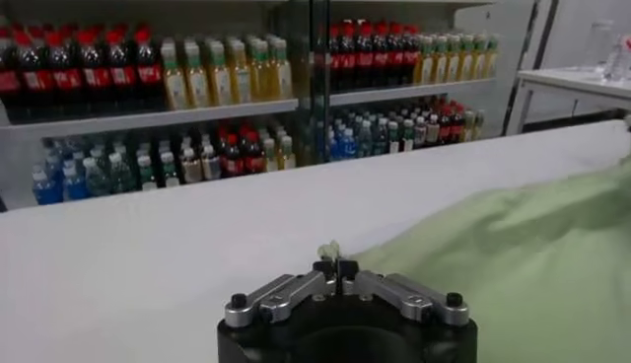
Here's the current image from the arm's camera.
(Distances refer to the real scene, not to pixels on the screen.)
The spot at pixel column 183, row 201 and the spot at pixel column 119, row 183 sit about 83 centimeters from each other.
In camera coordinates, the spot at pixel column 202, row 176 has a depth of 118 centimeters.
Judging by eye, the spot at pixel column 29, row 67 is 88 centimeters from the camera.
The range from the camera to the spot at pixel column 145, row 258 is 32 centimeters.
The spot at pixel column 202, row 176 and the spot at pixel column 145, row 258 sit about 90 centimeters from each other.
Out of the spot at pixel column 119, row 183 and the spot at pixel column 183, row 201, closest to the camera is the spot at pixel column 183, row 201.
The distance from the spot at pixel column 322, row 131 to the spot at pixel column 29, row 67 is 87 centimeters.
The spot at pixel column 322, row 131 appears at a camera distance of 119 centimeters.
